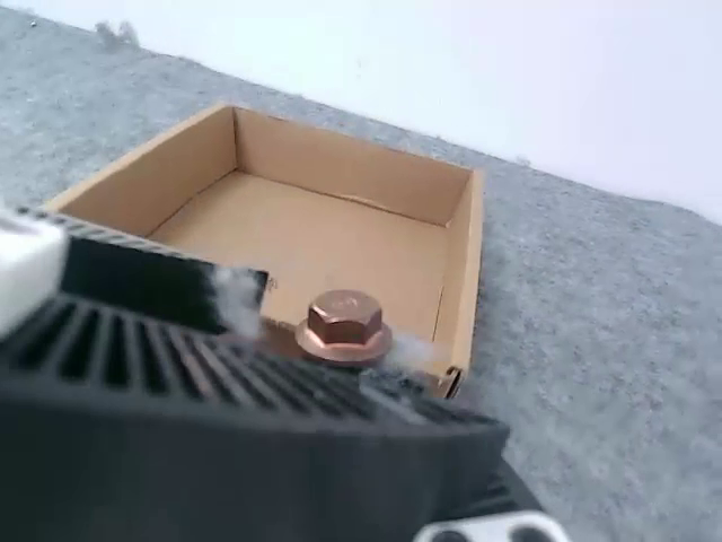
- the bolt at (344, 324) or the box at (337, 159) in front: the bolt
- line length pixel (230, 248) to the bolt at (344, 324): 0.117 m
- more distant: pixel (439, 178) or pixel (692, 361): pixel (439, 178)
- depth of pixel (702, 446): 0.208 m
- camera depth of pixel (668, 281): 0.303 m
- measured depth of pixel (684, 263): 0.323 m
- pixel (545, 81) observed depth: 0.374 m
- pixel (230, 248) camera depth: 0.251 m
